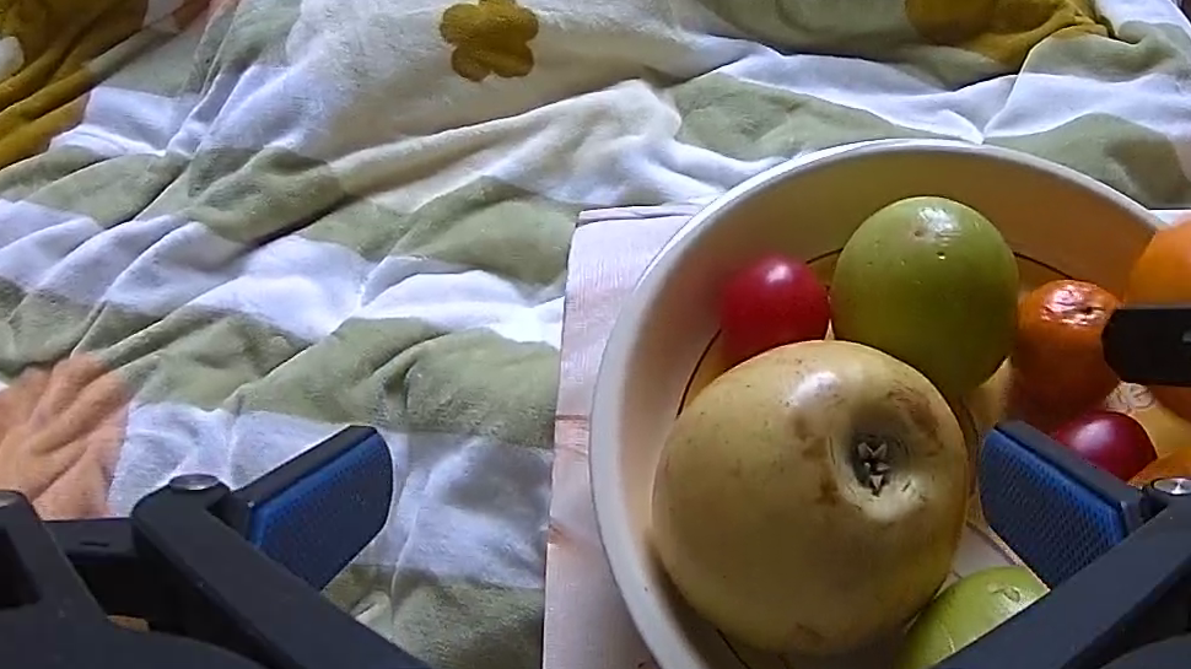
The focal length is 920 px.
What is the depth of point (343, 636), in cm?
6.9
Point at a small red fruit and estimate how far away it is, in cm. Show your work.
Position in the image: (776, 300)
Edges: (719, 318), (825, 287)
Size in pixels = √((825 - 719)² + (318 - 287)²) = 110 px
Actual size ≈ 2.8 cm
Distance = focal length × actual size / size in pixels = 920 × 2.8 / 110 = 23.4 cm
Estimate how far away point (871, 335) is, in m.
0.22
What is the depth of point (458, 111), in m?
0.56
